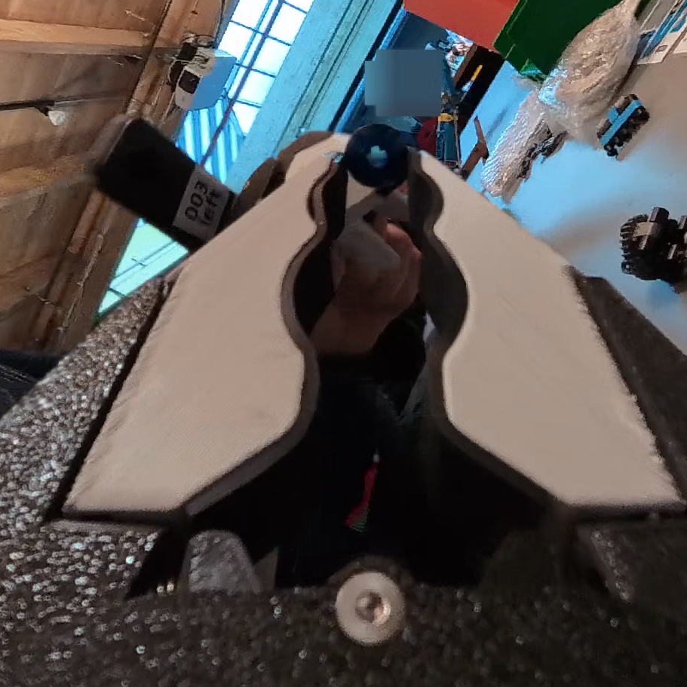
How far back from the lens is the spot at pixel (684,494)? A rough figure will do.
Its depth is about 7cm.

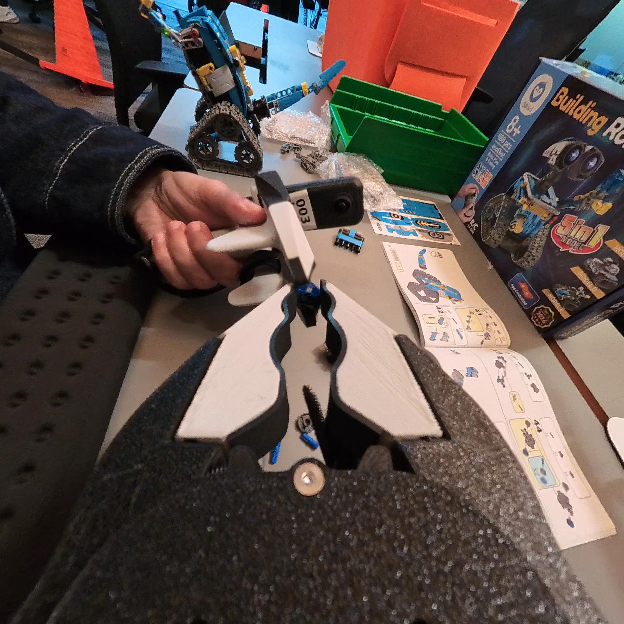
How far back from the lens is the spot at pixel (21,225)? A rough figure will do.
Its depth is about 24cm.

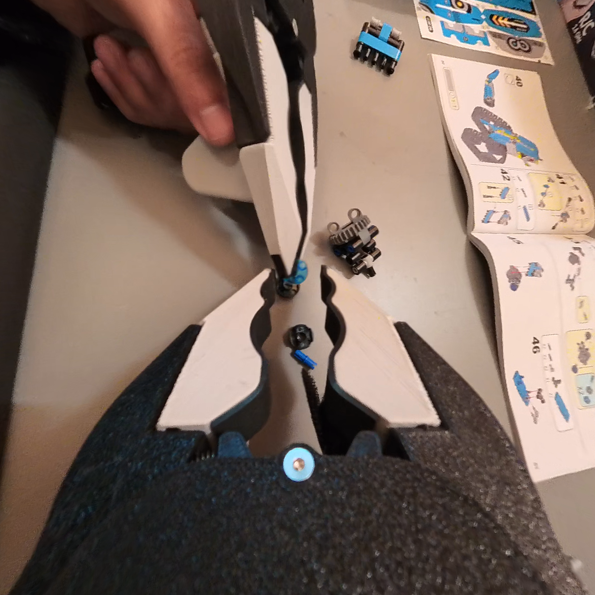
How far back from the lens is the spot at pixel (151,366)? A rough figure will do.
Its depth is about 8cm.

